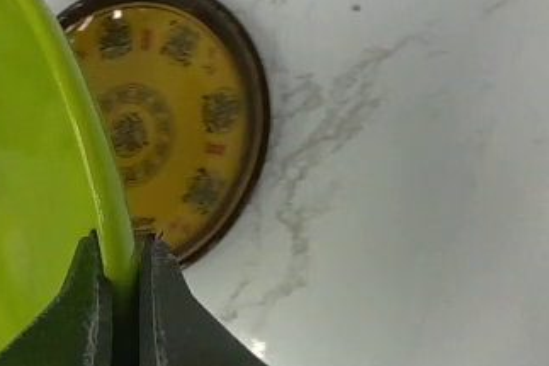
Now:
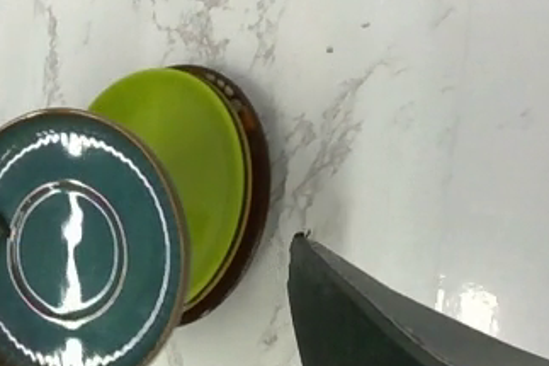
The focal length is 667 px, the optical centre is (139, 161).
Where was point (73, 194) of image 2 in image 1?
moved
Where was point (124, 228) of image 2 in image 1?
hidden
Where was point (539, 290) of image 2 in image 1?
[545, 320]
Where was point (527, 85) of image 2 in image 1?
out of view
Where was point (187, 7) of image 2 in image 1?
out of view
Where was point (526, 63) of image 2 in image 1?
out of view
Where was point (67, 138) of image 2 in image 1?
moved
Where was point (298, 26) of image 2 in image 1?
out of view
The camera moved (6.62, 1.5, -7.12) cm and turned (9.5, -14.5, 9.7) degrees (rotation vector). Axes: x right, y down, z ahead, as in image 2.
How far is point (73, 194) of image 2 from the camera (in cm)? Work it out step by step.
In image 1: it moved, so can't triangulate
Depth ≈ 33.5 cm
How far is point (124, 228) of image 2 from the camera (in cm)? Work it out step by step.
In image 1: hidden, so can't triangulate
Depth ≈ 32.0 cm
